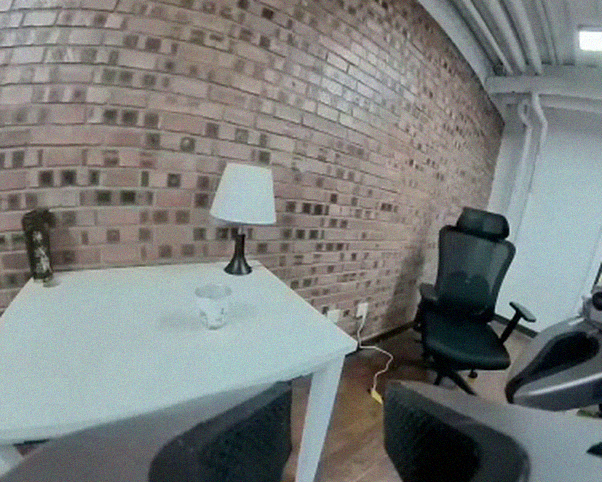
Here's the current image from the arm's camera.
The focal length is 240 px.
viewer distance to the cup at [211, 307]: 0.49m.
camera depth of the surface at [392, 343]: 1.76m.
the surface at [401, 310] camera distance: 1.81m.
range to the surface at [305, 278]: 1.18m.
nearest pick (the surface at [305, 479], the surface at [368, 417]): The surface at [305, 479].
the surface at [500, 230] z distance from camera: 1.25m.
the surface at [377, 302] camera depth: 1.59m.
